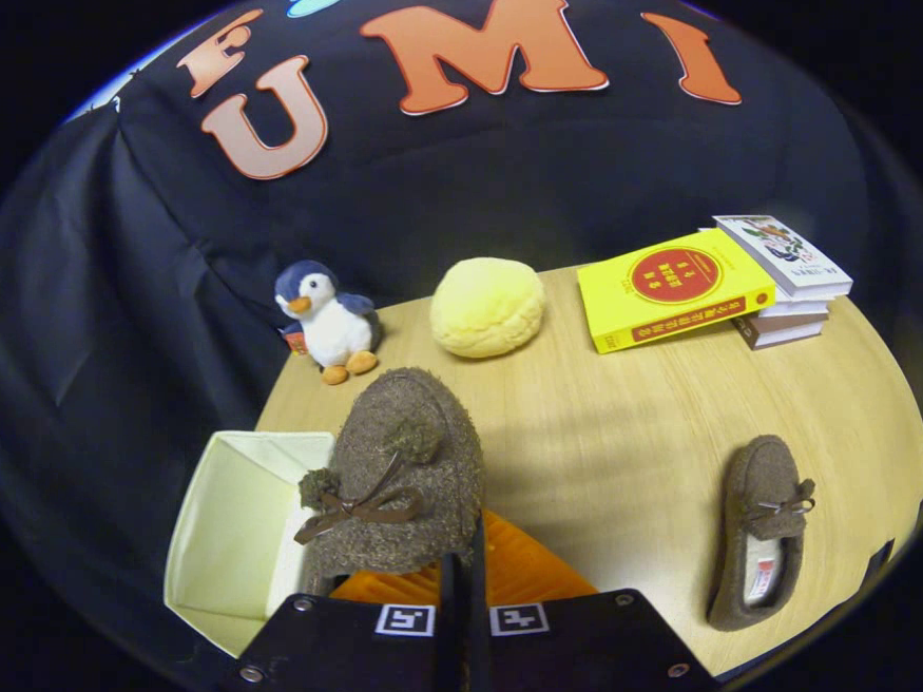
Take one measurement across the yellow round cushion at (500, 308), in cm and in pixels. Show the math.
Physical size ≈ 15.8 cm
Edge pixels: (429, 308), (545, 308)
Size in the image = 545 − 429 = 116 px
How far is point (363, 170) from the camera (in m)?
0.53
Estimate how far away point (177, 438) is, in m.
0.69
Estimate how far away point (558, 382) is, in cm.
43.8
